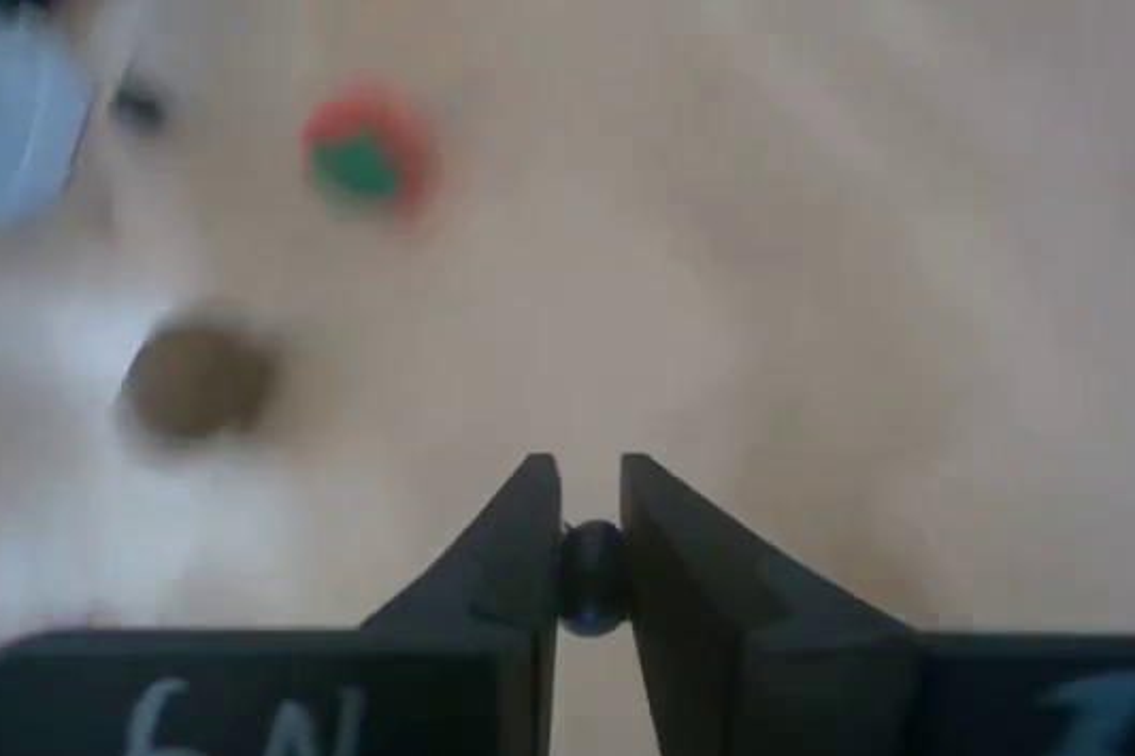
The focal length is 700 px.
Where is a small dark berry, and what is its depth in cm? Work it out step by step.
Pixel: (590, 576)
Edges: (594, 520), (594, 635)
Size in the image = 635 - 520 = 115 px
True size ~ 1.5 cm
Depth = focal length * true size / size in the image = 700 * 1.5 / 115 = 9.1 cm
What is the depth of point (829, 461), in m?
0.190
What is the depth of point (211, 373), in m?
0.292
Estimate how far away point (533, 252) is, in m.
0.249
